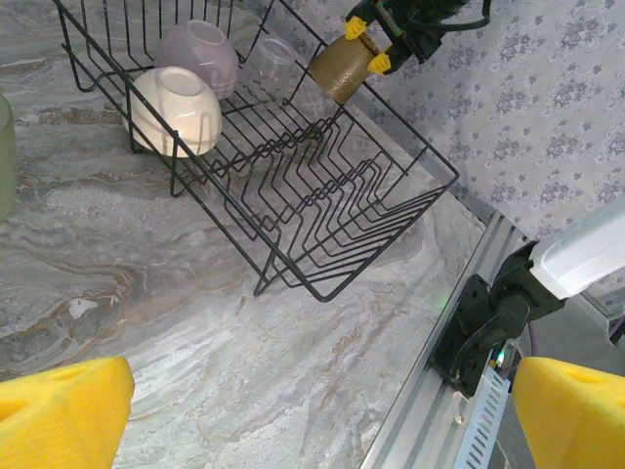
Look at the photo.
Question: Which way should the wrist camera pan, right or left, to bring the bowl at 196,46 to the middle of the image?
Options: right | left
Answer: left

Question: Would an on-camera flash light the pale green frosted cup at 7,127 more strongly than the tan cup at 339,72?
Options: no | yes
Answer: yes

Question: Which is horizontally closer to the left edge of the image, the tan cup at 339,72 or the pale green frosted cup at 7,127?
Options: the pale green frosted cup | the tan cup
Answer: the pale green frosted cup

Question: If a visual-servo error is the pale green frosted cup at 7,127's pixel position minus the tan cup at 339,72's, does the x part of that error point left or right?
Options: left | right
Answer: left

